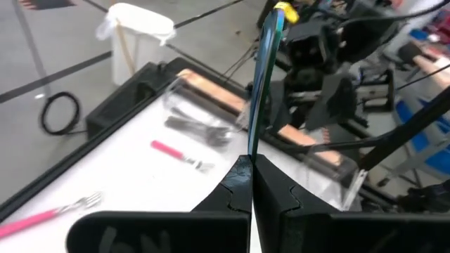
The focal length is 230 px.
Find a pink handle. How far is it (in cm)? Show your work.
Pixel: (158, 145)
Edges: (151, 142), (183, 157)
Span in pixels = √((183 - 151)² + (157 - 142)²) = 35 px
Physical span ≈ 10.0 cm
Distance = focal length · physical span / span in pixels = 230 · 10.0 / 35 = 65.7 cm
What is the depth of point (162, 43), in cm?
167.8
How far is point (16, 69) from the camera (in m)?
1.73
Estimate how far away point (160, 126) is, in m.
0.71
